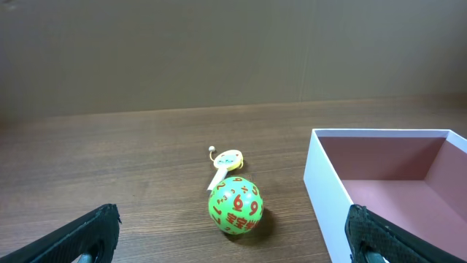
How far forward, along the gripper's axis, is the toy at pixel (236,201) from the tips of the jaws (cm)?
Answer:
12.7
